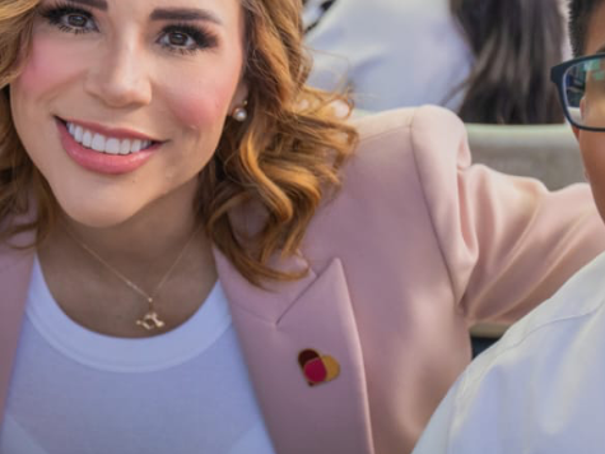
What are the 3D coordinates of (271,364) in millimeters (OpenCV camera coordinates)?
(-35, 149, 1357)

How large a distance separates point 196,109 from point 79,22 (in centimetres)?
15

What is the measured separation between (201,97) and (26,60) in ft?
0.62

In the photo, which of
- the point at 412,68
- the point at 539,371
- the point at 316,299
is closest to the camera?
the point at 539,371

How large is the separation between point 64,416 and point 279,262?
1.02 feet

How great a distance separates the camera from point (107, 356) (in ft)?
4.59

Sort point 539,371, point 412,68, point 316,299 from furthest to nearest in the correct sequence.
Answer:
point 412,68, point 316,299, point 539,371

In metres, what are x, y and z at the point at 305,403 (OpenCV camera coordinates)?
(0.00, 0.19, 1.36)

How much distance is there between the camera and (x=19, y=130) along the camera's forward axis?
1.27 m

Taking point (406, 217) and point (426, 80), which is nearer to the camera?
point (406, 217)

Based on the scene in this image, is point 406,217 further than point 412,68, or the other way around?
point 412,68

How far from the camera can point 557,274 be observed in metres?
1.37

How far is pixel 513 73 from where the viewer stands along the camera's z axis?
2.52m

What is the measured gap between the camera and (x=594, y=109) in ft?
3.22

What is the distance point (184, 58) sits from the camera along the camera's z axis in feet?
4.01

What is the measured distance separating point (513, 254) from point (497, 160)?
0.81 ft

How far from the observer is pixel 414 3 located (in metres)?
2.64

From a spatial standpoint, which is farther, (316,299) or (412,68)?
(412,68)

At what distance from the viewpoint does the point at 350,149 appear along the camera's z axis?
1.38 metres

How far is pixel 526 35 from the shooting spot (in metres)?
2.55

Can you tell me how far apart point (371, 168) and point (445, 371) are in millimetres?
239

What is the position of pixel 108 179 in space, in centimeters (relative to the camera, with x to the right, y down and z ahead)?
(-19, -5, 120)

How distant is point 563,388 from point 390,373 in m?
0.36
